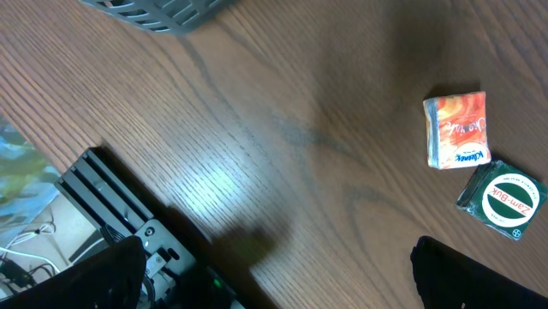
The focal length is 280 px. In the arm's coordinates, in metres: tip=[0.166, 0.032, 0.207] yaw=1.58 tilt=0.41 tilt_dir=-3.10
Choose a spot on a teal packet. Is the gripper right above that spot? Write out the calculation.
Teal packet: pixel (503, 196)
Spot straight below the gripper: (277, 175)
Offset right in the picture ≈ 0.232 m
Offset up in the picture ≈ -0.015 m
Picture right, in the arm's axes = (cos(yaw), sin(yaw)) = (cos(1.58), sin(1.58)) = (-0.009, 1.000)
Picture up, in the arm's axes = (-sin(yaw), cos(yaw)) = (-1.000, -0.009)
Move = offset right × picture right + offset up × picture up = 0.232 × (-0.009, 1.000) + (-0.015) × (-1.000, -0.009) = (0.013, 0.232) m
New position = tip + move = (0.166, 0.032) + (0.013, 0.232) = (0.179, 0.264) m
Length of the move = √(0.013² + 0.232²) = 0.232 m
Lined up (within 0.02 m)? 0.232 ≥ 0.02, so no
